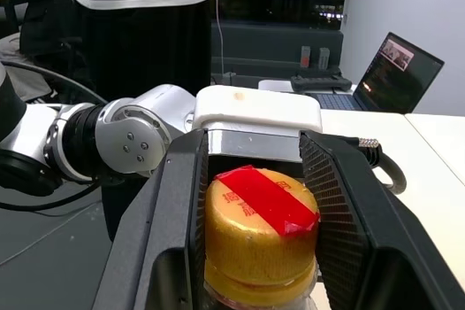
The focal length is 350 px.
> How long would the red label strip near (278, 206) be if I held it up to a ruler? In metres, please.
~0.025 metres
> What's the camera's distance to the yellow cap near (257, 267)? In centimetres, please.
~7.7 centimetres
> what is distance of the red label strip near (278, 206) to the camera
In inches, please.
~3.2 inches
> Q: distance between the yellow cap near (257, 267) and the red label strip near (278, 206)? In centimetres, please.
~1.4 centimetres
